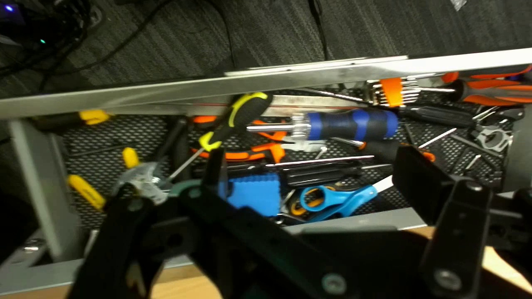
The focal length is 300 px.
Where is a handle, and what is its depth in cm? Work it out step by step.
Location: (368, 123)
Edge pixels: (310, 125), (398, 124)
Apparent span = √((398 - 310)² + (125 - 124)²) = 88 px
Real span ≈ 12.2 cm
Distance = focal length · real span / apparent span = 300 · 12.2 / 88 = 41.6 cm
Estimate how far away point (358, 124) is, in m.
0.408
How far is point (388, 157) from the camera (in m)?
0.439
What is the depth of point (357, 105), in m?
0.420
